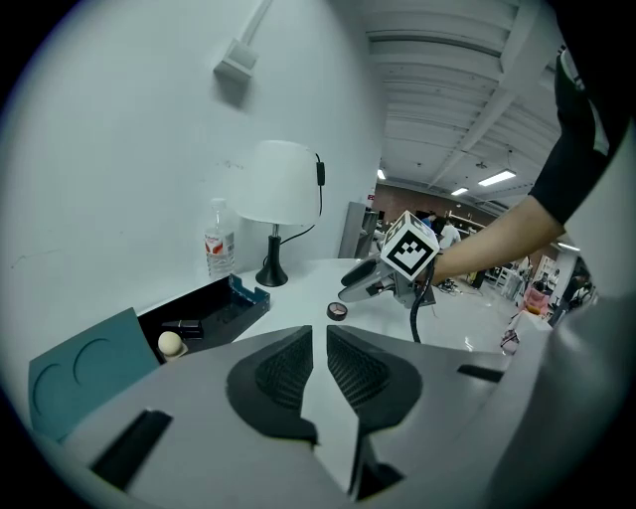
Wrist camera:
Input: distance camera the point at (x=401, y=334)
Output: 30.8 centimetres
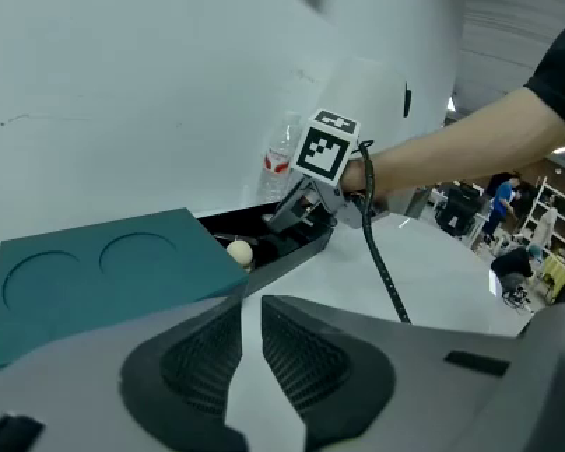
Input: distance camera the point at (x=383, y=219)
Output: 66.1 centimetres
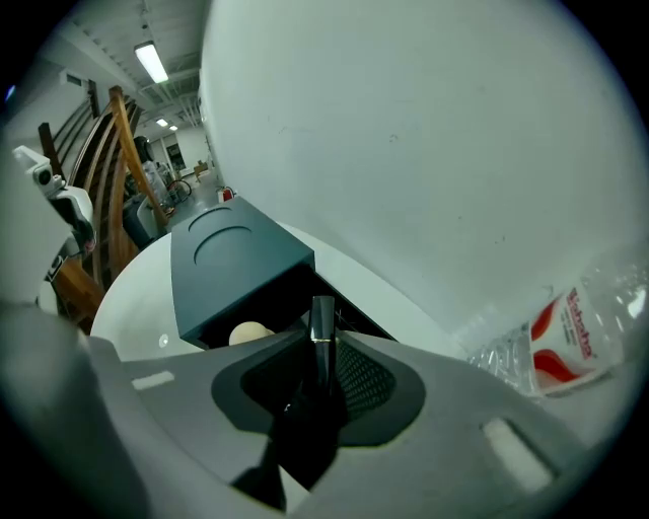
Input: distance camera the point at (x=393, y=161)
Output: 12.2 centimetres
